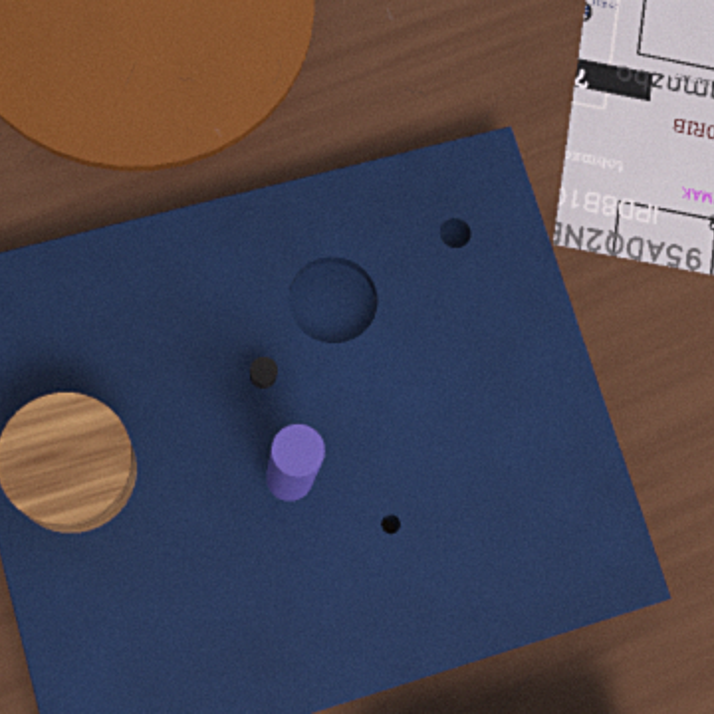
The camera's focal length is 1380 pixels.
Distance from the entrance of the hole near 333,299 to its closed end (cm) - 0.5 centimetres
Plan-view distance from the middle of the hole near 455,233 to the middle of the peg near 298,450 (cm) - 7.8 centimetres
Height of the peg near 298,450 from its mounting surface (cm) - 4.2 centimetres
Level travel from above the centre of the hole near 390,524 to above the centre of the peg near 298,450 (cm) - 2.8 centimetres
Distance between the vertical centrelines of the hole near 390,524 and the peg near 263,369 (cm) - 4.9 centimetres
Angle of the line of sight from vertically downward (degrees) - 14 deg
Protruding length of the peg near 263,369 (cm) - 0.6 centimetres
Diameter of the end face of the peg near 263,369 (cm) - 0.7 centimetres
